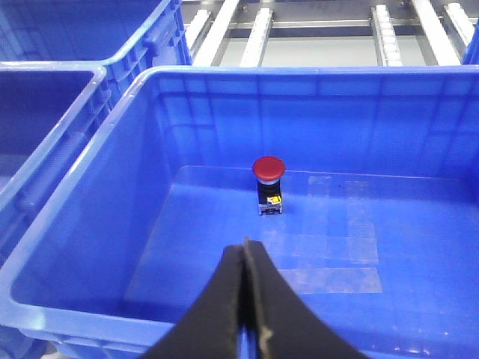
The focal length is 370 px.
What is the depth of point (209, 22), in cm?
102.4
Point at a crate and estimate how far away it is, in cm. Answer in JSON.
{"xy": [373, 241], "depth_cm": 43.7}
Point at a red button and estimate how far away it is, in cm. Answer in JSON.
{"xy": [268, 167], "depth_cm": 43.6}
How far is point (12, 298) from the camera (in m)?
0.249
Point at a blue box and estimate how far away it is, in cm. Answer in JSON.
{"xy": [54, 108], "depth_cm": 52.8}
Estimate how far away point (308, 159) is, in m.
0.507
